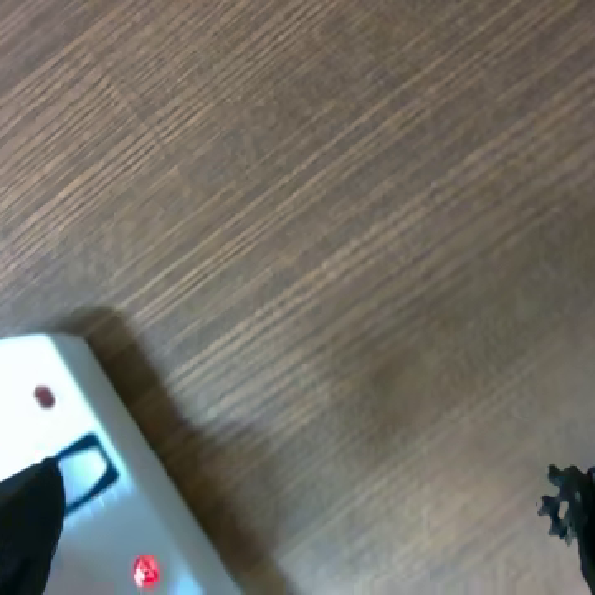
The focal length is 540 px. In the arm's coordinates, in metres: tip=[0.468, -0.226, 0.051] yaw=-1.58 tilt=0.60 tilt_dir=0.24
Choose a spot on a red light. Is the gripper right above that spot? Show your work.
Red light: pixel (147, 571)
Going straight down, the gripper lands at: (354, 450)
Error right in the image ≈ -0.051 m
Error up in the image ≈ -0.028 m
Image right, in the arm's axes = (cos(yaw), sin(yaw)) = (cos(-1.58), sin(-1.58)) = (-0.009, -1.000)
Image up, in the arm's axes = (-sin(yaw), cos(yaw)) = (1.000, -0.009)
Move = error right × image right + error up × image up = -0.051 × (-0.009, -1.000) + (-0.028) × (1.000, -0.009) = (-0.028, 0.051) m
Target = tip + move = (0.468, -0.226) + (-0.028, 0.051) = (0.440, -0.175) m
Length of the move = √((-0.028)² + 0.051²) = 0.058 m
Lined up (within 0.02 m)? 0.058 ≥ 0.02, so no
